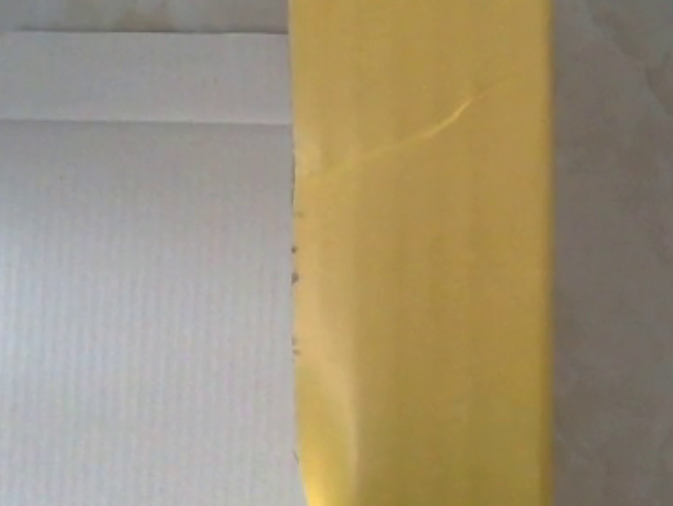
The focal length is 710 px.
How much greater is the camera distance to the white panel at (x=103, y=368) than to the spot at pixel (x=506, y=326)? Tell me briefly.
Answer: 16.3 cm behind.
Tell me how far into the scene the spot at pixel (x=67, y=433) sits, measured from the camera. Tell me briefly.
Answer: Approximately 23.6 cm.
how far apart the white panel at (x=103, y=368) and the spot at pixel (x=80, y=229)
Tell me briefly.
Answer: Best guess: 4.5 cm.
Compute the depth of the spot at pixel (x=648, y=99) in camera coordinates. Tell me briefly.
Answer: The camera is 21.5 cm from the spot at pixel (x=648, y=99).
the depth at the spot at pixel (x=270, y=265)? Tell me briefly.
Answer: I'd estimate 23.0 cm.
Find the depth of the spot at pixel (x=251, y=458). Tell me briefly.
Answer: 22.6 cm.
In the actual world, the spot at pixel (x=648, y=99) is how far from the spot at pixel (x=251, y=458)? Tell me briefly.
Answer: About 16.9 cm, straight-line.
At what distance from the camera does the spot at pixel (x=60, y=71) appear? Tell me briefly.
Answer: 24.5 cm, roughly.
